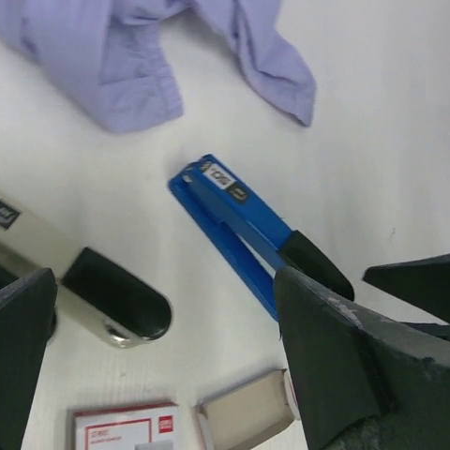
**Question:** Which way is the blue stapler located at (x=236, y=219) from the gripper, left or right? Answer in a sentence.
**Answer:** The blue stapler located at (x=236, y=219) is positioned to the gripper's right.

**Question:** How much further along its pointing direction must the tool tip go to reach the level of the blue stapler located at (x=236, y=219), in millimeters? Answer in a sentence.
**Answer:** Ignoring sideways offset, the blue stapler located at (x=236, y=219) is ahead of the fingertips along the gripper's pointing direction by 101 mm.

